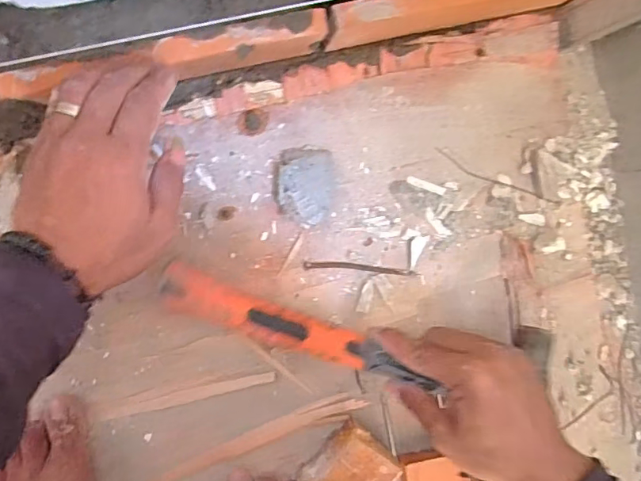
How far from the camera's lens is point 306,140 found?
40.1 centimetres

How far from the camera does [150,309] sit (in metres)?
0.392

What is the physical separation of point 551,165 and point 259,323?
278mm

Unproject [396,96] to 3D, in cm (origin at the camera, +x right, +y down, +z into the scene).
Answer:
(6.2, -11.9, 40.9)

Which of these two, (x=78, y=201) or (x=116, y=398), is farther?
(x=116, y=398)

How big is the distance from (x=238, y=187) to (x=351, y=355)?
6.34 inches

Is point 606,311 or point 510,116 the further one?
point 606,311

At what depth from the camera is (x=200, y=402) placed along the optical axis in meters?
0.408

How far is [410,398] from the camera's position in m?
0.375

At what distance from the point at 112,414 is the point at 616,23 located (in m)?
0.503

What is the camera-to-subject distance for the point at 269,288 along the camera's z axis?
40.7cm

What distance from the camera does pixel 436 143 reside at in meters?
0.421

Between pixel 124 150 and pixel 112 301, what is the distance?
171 mm

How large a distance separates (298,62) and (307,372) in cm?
26.0

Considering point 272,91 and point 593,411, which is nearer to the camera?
point 272,91

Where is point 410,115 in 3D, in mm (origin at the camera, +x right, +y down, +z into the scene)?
(74, -104, 413)

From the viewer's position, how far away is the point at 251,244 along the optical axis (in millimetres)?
402

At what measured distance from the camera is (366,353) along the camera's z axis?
1.214 ft

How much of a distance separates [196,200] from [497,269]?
0.267 meters

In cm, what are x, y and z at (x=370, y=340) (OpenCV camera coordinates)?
(3.7, 7.5, 37.2)

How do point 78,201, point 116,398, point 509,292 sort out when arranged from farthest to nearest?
point 509,292 → point 116,398 → point 78,201

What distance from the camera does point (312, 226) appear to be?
40.7 cm

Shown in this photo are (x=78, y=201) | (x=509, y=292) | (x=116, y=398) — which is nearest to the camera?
(x=78, y=201)
